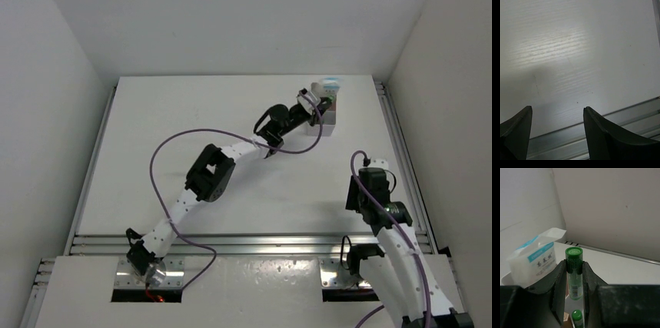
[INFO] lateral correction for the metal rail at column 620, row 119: right
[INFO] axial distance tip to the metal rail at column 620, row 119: 5 cm
